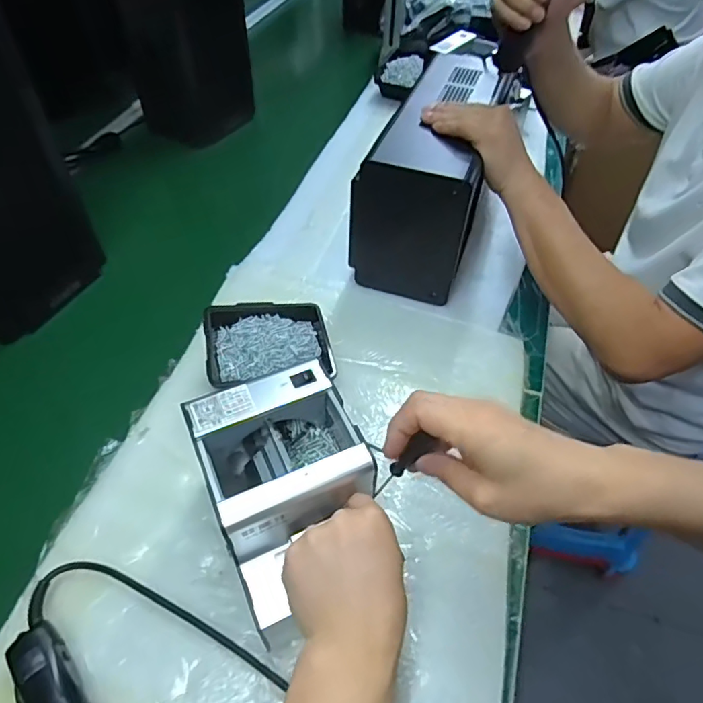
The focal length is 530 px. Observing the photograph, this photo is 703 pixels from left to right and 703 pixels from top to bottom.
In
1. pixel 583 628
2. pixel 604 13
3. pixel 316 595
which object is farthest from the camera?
pixel 604 13

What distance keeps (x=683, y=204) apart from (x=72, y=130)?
3.920 feet

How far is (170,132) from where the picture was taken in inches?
40.18

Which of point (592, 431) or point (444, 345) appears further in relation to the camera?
point (592, 431)

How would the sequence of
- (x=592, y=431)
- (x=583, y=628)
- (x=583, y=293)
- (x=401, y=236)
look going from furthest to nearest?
(x=583, y=628) → (x=592, y=431) → (x=401, y=236) → (x=583, y=293)

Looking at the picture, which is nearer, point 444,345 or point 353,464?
point 353,464

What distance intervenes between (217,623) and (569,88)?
80.4 centimetres

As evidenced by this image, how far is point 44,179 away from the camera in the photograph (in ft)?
2.069

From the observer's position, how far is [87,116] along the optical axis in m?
1.190

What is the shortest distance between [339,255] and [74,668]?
22.86 inches

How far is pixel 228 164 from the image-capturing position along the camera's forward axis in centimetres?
102.0

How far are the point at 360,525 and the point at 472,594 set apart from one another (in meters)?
0.206

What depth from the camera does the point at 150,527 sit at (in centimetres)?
52.2

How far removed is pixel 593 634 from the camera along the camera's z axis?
49.85 inches

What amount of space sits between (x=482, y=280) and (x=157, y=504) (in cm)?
51.4

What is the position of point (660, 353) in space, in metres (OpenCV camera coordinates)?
(0.310, 0.002, 0.533)

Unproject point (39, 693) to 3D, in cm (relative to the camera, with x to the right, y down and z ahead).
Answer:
(-23.6, 25.9, 40.3)

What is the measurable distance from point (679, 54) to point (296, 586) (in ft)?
2.781

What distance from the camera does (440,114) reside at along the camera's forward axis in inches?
25.80

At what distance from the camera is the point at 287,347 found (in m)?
0.608

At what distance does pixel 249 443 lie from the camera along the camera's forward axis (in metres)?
0.485

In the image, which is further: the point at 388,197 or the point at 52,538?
the point at 388,197

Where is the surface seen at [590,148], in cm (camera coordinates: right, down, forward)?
(49.1, -41.7, 109.4)
